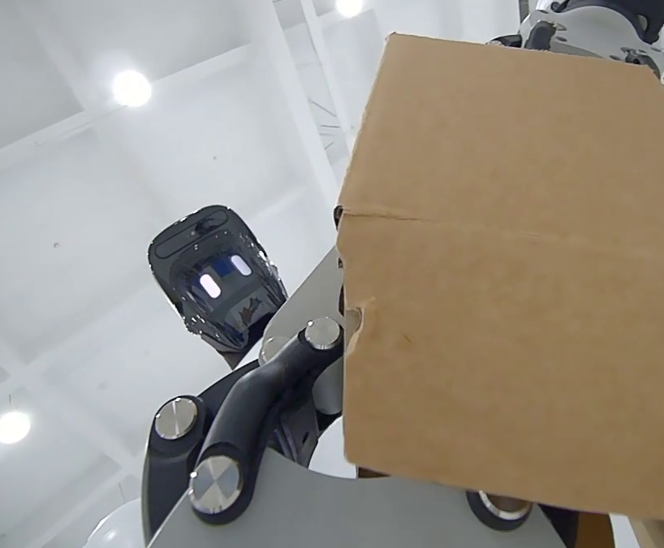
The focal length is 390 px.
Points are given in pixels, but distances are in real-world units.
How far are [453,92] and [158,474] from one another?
0.316 feet

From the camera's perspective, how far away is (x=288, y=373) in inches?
3.40

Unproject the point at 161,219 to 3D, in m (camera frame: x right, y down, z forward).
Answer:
(-1.700, -0.527, 3.973)

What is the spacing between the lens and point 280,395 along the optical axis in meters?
0.083

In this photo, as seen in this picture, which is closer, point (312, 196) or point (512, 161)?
point (512, 161)

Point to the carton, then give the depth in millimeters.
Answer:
(569, 307), 52 millimeters

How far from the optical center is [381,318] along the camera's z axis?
0.056 m

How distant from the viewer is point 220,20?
3.414 m

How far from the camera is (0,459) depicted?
4.177m

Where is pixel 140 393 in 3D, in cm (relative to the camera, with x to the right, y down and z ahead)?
(-202.7, 124.0, 448.8)

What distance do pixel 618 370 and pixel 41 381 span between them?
5.019m

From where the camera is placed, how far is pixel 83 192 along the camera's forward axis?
363.8 centimetres

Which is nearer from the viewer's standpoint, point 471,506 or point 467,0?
point 471,506

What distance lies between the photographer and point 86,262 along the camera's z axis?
3.893 m

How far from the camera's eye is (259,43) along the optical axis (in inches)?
138.19

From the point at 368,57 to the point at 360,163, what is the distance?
4197mm

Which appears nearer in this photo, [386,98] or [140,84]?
[386,98]

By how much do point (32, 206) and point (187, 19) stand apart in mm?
2107
